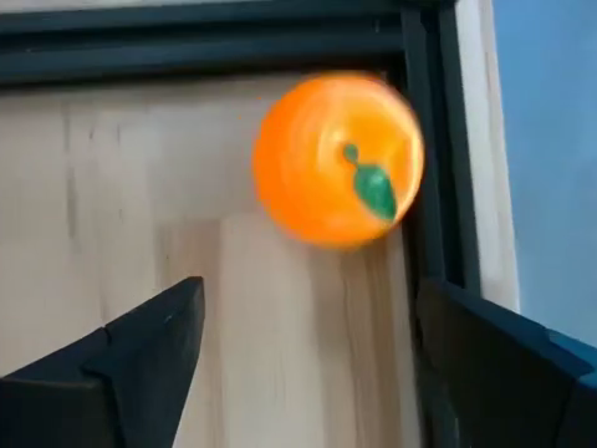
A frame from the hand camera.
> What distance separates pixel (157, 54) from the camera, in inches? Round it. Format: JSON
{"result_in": 5}
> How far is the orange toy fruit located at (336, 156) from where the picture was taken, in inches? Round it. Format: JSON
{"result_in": 4}
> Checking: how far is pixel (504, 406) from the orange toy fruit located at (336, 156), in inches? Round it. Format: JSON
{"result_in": 3}
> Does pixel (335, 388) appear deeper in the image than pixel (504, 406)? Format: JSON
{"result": true}
